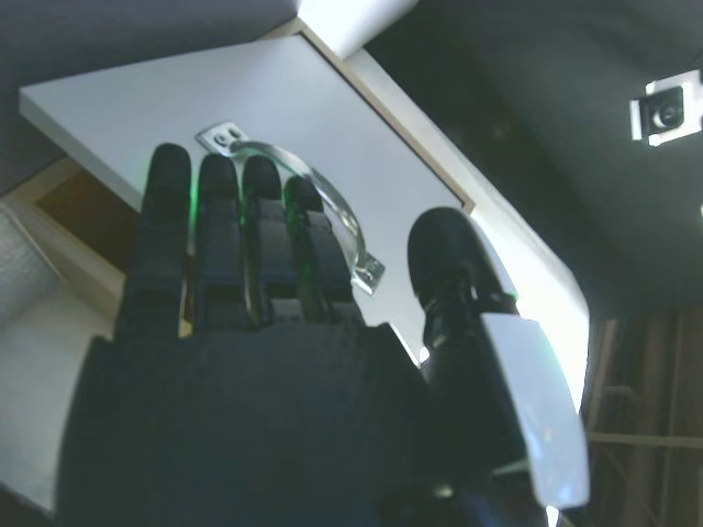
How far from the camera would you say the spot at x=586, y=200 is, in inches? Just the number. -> 32.5
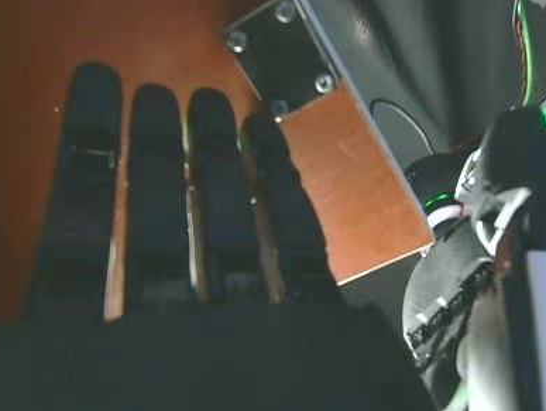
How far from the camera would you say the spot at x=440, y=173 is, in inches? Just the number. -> 15.7
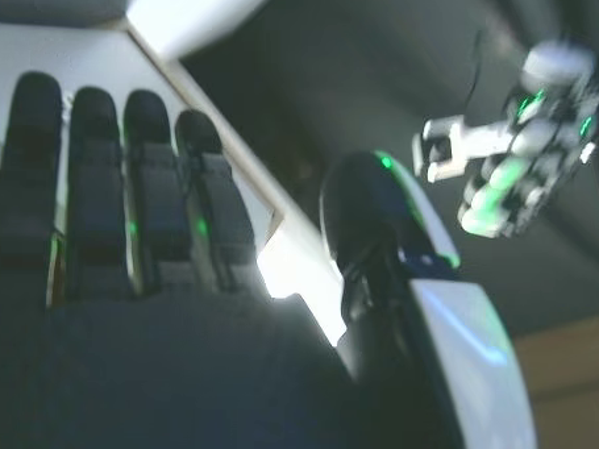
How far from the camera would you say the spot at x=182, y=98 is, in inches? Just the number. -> 17.7
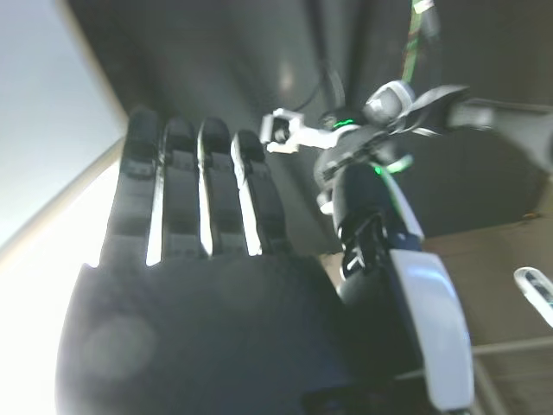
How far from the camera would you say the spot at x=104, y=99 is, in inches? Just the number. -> 10.9
